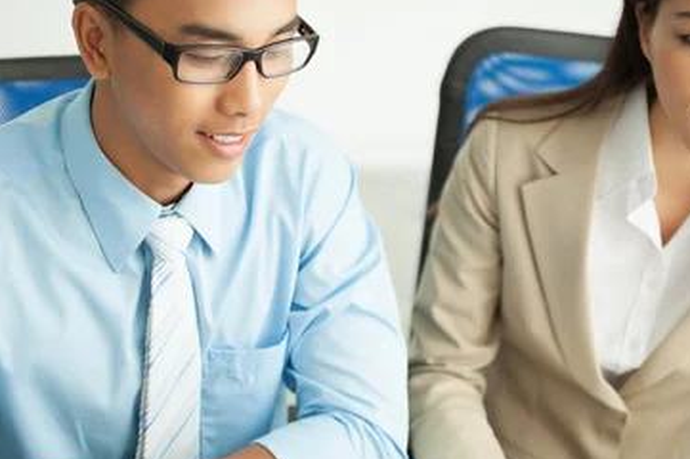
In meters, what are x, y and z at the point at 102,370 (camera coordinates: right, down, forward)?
(-0.28, 0.16, 1.43)

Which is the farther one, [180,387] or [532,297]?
[532,297]

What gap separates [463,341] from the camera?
172cm

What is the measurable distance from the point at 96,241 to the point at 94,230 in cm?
1

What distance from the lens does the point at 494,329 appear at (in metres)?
1.80

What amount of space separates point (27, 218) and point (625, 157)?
2.73 feet

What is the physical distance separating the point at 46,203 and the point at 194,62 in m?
0.25

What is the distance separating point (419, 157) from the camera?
395 centimetres

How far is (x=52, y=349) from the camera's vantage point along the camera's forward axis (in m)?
1.40

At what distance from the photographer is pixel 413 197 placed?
4.00 m

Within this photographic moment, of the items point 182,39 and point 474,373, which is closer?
point 182,39

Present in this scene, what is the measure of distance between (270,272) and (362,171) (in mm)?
2432

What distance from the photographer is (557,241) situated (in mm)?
1711

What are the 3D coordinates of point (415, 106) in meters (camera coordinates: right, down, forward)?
(0.22, -0.38, 3.82)

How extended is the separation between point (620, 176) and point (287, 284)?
0.52 metres

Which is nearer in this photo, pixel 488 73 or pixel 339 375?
pixel 339 375

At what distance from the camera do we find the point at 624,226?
1739 mm

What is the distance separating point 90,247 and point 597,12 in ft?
8.90

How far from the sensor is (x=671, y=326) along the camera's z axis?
68.1 inches

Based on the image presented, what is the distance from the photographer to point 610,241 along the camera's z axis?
1.74 m

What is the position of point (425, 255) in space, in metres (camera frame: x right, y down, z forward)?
(0.13, 0.04, 2.01)
